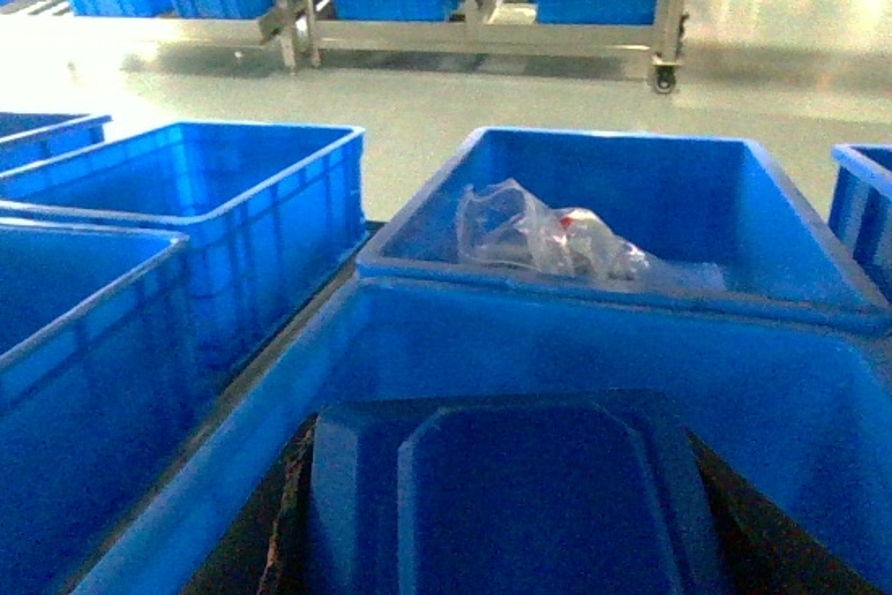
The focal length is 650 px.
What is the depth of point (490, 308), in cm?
43.6
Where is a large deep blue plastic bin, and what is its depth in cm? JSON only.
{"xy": [498, 526], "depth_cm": 6.8}
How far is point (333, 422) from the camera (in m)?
0.079
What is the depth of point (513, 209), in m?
0.684
